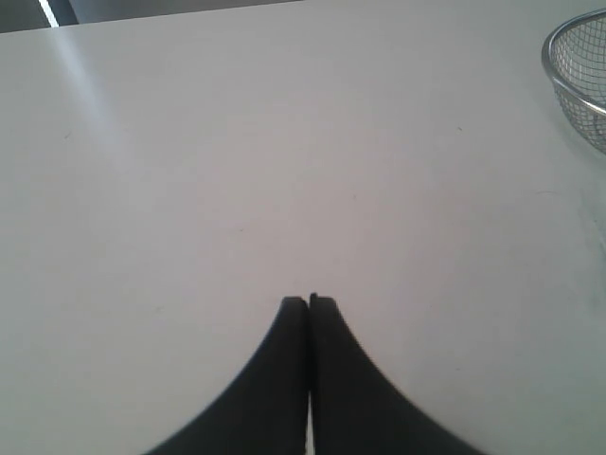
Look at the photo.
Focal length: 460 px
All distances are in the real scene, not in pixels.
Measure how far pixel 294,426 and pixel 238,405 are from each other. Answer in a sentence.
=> It's about 10 mm.
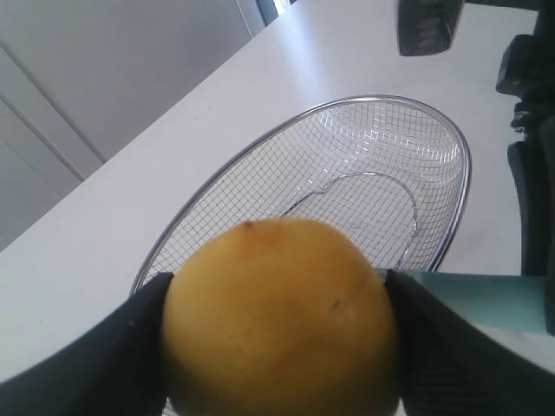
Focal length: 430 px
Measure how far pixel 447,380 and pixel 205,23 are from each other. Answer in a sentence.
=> It's about 1204 mm.
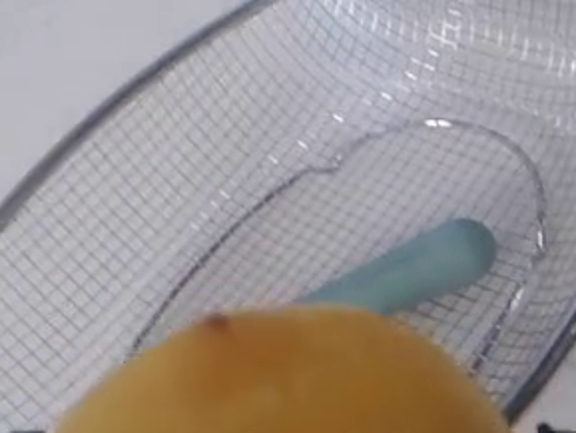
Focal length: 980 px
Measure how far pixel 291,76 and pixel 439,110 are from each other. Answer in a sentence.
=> It's about 64 mm.
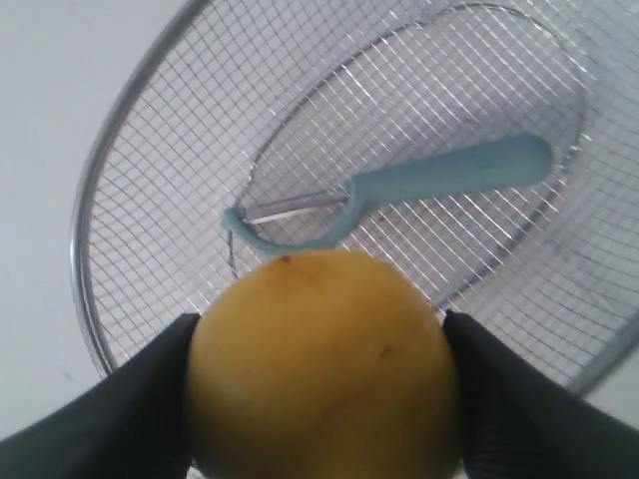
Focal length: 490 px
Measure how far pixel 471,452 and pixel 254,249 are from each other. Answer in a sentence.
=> It's about 174 mm.
